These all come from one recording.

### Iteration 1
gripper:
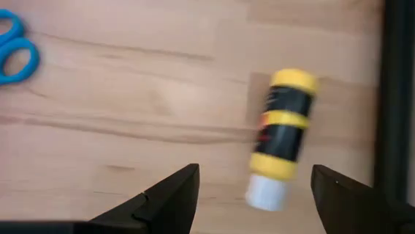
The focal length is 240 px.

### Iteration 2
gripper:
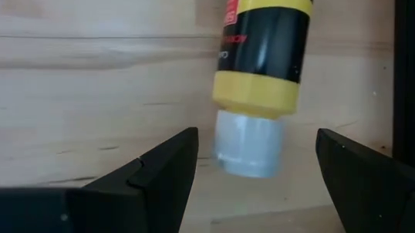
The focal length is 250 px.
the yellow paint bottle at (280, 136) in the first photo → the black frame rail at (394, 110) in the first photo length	4in.
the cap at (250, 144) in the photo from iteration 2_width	1in.
